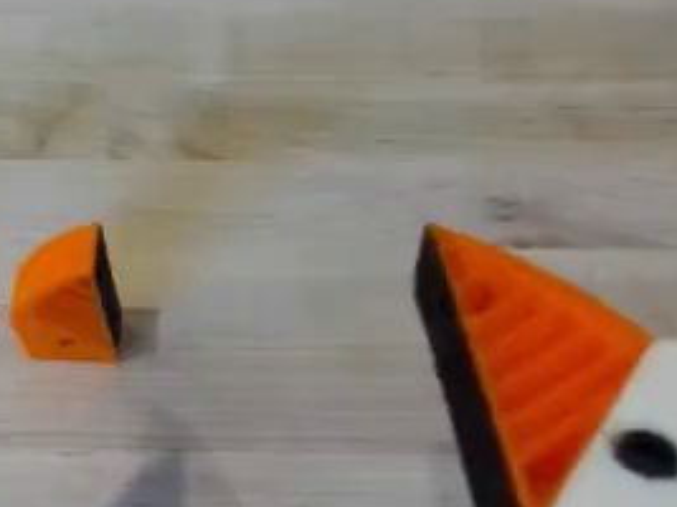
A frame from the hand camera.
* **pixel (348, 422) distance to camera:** 15.1in
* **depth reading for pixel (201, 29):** 18.4in
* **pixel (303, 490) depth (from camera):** 14.5in
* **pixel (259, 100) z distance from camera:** 17.8in
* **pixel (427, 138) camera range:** 17.8in
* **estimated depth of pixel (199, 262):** 16.1in
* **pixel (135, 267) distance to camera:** 15.9in
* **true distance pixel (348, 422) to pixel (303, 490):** 1.3in
